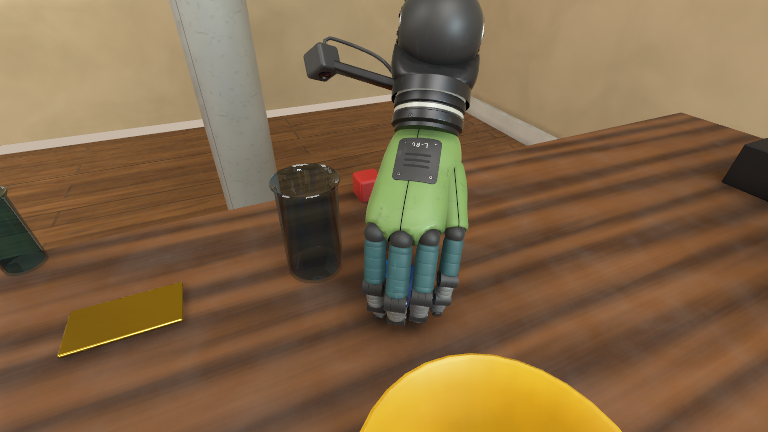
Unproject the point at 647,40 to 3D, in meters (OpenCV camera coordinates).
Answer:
(1.189, -0.792, 1.648)

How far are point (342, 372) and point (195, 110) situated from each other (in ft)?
9.494

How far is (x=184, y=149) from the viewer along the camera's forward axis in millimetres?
2304

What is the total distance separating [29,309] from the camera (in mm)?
326

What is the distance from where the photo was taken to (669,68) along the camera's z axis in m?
1.595

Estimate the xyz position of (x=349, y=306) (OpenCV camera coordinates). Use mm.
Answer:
(-31, 83, 333)

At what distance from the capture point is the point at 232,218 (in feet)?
1.449

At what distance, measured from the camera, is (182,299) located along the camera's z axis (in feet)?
1.095

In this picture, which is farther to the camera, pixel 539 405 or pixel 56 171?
pixel 56 171

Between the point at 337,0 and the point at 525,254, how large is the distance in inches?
112.20

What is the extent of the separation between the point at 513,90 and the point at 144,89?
249.7cm

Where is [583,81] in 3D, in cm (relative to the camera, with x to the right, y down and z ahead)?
(108.1, -72.8, 197.7)

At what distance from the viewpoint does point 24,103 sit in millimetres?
2258

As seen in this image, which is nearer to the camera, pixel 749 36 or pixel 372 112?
pixel 749 36

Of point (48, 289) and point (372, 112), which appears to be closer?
point (48, 289)

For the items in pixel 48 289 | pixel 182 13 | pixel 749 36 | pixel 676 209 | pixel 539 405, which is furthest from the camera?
pixel 749 36

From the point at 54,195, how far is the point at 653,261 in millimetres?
2452

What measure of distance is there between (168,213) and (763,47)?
249.9 centimetres

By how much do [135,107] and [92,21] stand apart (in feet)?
1.743

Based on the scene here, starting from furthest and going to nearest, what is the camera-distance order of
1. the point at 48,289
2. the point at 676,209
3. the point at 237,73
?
the point at 237,73 > the point at 676,209 > the point at 48,289

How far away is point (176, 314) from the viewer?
0.319 metres

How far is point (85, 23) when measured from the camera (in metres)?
2.180

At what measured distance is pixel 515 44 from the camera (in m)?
2.345
